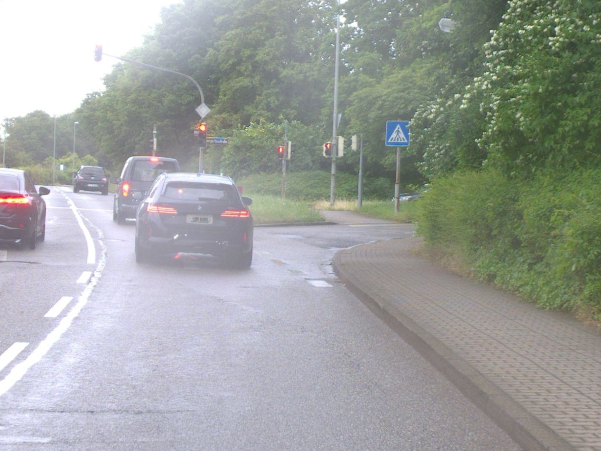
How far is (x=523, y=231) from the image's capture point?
858 inches

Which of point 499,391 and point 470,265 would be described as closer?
point 499,391

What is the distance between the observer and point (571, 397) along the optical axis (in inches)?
423

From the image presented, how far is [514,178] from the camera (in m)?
24.9

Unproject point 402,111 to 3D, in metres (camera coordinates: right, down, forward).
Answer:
(3.54, -3.92, 57.54)

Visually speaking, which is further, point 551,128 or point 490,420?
point 551,128

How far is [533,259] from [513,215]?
107 centimetres

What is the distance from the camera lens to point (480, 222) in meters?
25.2

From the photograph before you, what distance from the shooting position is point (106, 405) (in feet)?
36.0

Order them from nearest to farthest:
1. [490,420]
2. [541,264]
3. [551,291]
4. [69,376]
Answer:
[490,420], [69,376], [551,291], [541,264]

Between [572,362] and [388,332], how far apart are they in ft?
12.1

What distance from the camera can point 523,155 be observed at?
22.8m

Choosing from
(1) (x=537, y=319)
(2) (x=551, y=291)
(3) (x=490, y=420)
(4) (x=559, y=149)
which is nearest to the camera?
(3) (x=490, y=420)

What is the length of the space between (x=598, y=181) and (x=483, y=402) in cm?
903

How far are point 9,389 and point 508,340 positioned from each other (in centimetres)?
486

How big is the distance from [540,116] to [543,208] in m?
1.83

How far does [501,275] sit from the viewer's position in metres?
22.0

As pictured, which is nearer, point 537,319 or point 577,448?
point 577,448

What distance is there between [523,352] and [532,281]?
6505mm

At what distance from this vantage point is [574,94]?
20874 millimetres

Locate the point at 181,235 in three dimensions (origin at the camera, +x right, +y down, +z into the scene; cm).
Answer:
(-187, 16, 2628)

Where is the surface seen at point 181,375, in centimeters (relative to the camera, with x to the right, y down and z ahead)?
(-90, 113, 1261)

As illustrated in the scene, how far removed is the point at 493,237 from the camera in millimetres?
24443
